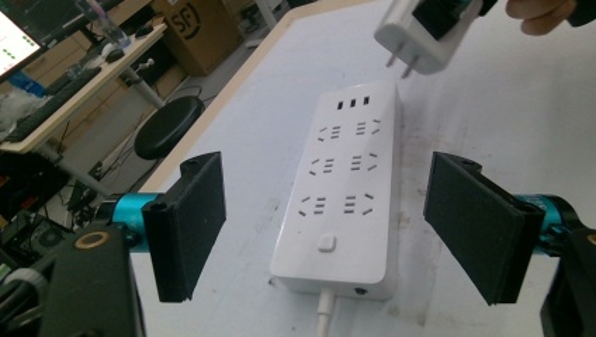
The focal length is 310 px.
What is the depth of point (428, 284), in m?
0.204
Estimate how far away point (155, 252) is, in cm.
7.3
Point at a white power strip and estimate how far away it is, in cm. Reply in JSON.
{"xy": [345, 187], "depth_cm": 24.9}
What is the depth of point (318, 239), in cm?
22.7
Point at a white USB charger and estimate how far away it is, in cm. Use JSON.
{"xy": [418, 37], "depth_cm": 17.6}
